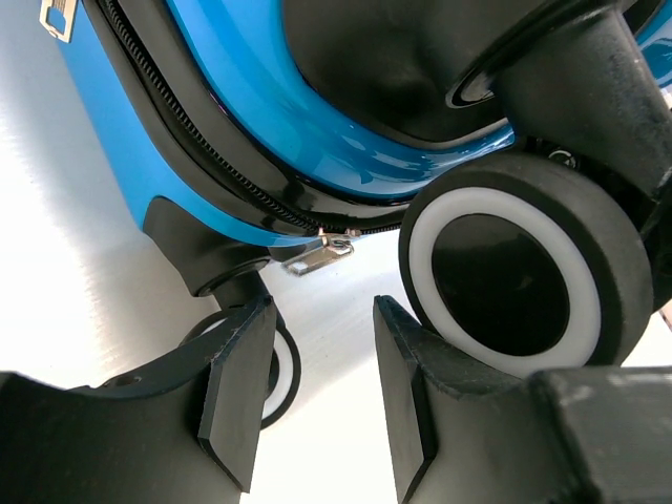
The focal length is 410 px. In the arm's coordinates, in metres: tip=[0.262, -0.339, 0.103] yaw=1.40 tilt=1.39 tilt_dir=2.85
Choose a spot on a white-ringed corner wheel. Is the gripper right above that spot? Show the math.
White-ringed corner wheel: pixel (515, 273)
Where the gripper would land: (316, 301)
Offset right in the picture ≈ 0.000 m
Offset up in the picture ≈ -0.019 m, after correcting for the viewing angle (in raw pixels, the point is above the landing spot)
Picture right, in the arm's axes = (cos(yaw), sin(yaw)) = (cos(1.40), sin(1.40)) = (0.170, 0.985)
Picture up, in the arm's axes = (-sin(yaw), cos(yaw)) = (-0.985, 0.170)
Move = offset right · picture right + offset up · picture up = 0.000 · (0.170, 0.985) + (-0.019) · (-0.985, 0.170) = (0.019, -0.003) m
New position = tip + move = (0.262, -0.339) + (0.019, -0.003) = (0.281, -0.342) m
Length of the move = √(0.019² + (-0.003)²) = 0.019 m
Lined up (within 0.02 m)? 0.019 < 0.02, so yes
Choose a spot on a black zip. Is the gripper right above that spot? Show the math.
Black zip: pixel (212, 154)
Where the gripper would land: (316, 301)
Offset right in the picture ≈ -0.049 m
Offset up in the picture ≈ 0.028 m
Picture right, in the arm's axes = (cos(yaw), sin(yaw)) = (cos(1.40), sin(1.40)) = (0.170, 0.985)
Picture up, in the arm's axes = (-sin(yaw), cos(yaw)) = (-0.985, 0.170)
Move = offset right · picture right + offset up · picture up = -0.049 · (0.170, 0.985) + 0.028 · (-0.985, 0.170) = (-0.036, -0.044) m
New position = tip + move = (0.262, -0.339) + (-0.036, -0.044) = (0.226, -0.383) m
Length of the move = √((-0.036)² + (-0.044)²) = 0.057 m
Lined up (within 0.02 m)? 0.057 ≥ 0.02, so no
